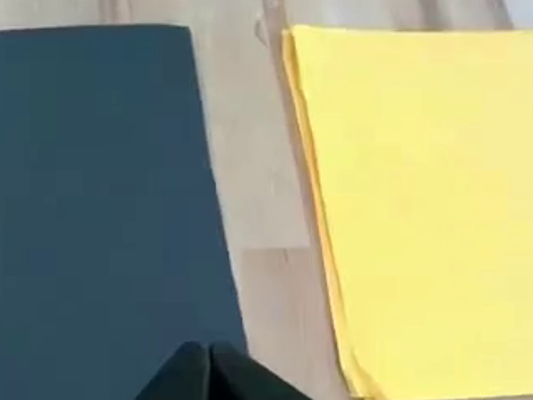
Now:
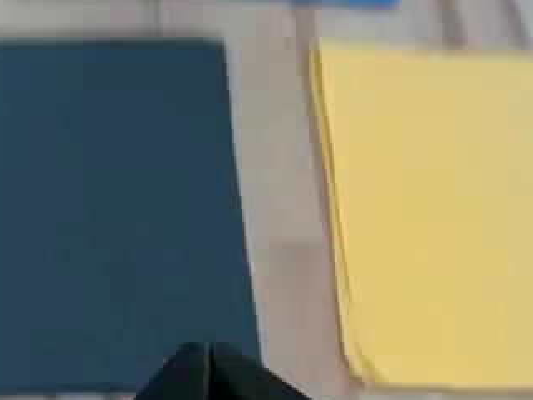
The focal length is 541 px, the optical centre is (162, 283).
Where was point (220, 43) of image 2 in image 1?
[186, 29]
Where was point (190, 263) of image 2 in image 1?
[169, 281]
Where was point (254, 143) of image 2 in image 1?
[230, 142]
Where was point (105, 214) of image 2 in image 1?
[71, 232]
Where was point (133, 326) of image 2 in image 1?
[111, 358]
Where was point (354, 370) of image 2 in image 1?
[354, 390]
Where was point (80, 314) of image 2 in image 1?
[51, 349]
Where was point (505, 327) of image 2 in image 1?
[504, 329]
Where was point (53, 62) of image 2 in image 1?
[1, 58]
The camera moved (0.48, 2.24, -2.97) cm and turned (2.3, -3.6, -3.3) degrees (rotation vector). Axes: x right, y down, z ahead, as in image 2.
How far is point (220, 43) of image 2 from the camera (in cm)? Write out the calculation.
Match in image 1: (186, 29)
Lens distortion: small
Corrected for the turn = (186, 29) rotated by (-2.3, 3.6, 3.3) degrees = (233, 56)
Shift in x = 233 - 220 = 13 px
Pixels from centre = 233 - 162 = 71 px
Depth = (focal length * move right - pixels from centre * move ahead) / shift = (541 * 0.48 - 71 * (-2.97)) / 13 = (259.68 - (-210.87)) / 13 = 470.55 / 13 = 36.2 cm
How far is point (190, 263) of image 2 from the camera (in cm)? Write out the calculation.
Match in image 1: (169, 281)
Lens distortion: small
Corrected for the turn = (169, 281) rotated by (-2.3, 3.6, 3.3) degrees = (203, 304)
Shift in y = 304 - 263 = 41 px
Pixels from centre = 304 - 283 = 21 px
Depth = (focal length * move down - pixels from centre * move ahead) / shift = (541 * 2.24 - 21 * (-2.97)) / 41 = (1211.84 - (-62.37)) / 41 = 1274.21 / 41 = 31.1 cm
